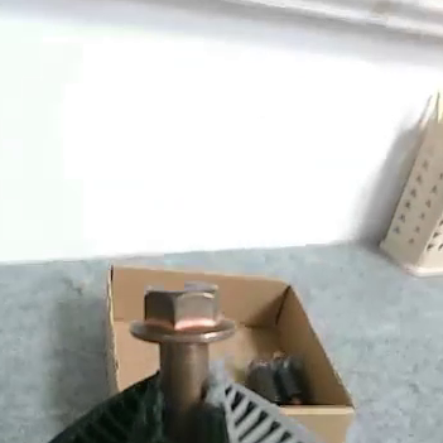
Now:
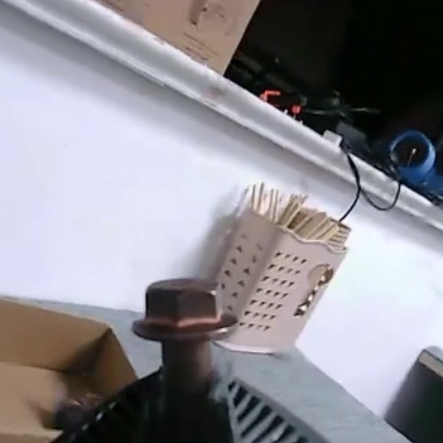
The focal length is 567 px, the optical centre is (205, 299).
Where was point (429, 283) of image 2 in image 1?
out of view
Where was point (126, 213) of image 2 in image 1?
[299, 154]
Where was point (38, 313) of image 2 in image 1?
[223, 281]
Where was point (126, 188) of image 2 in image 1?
[296, 130]
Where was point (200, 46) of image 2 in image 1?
out of view
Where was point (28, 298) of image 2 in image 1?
[216, 249]
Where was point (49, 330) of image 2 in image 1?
[235, 293]
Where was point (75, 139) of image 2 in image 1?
[240, 96]
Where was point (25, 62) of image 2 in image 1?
[184, 37]
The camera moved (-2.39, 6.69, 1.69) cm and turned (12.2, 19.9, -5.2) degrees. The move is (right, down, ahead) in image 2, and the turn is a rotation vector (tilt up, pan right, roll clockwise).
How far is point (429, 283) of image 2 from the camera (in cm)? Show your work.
Match in image 1: out of view, so can't triangulate
Estimated depth: about 106.1 cm
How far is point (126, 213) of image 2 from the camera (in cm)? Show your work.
Match in image 1: (299, 154)
Lens distortion: small
With the camera's turn undone = (299, 154) rotated by (-12.2, -19.9, 5.2) degrees = (107, 279)
Shift in y = 279 - 213 = 66 px
Pixels from centre = 279 - 299 = -20 px
Depth = (focal length * move down - pixels from centre * move ahead) / shift = (567 * 6.69 - (-20) * 1.69) / 66 = (3793.23 - (-33.8)) / 66 = 3827.03 / 66 = 58.0 cm
